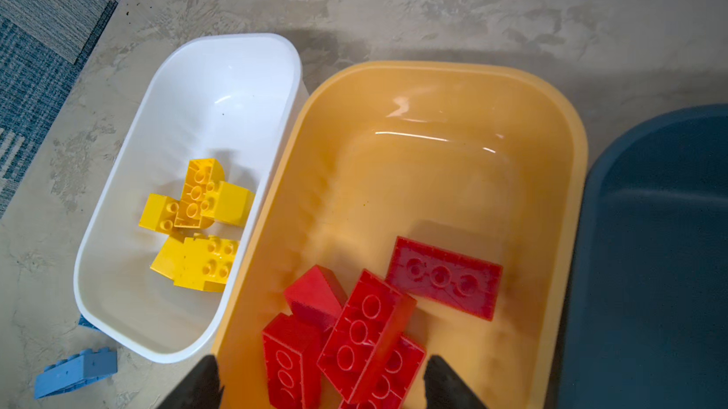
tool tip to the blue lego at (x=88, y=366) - 283 millimeters
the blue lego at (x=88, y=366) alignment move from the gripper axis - left: 212 millimeters and down: 148 millimeters
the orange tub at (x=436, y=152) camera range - 231 millimeters
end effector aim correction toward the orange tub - right: 88 millimeters and up: 23 millimeters
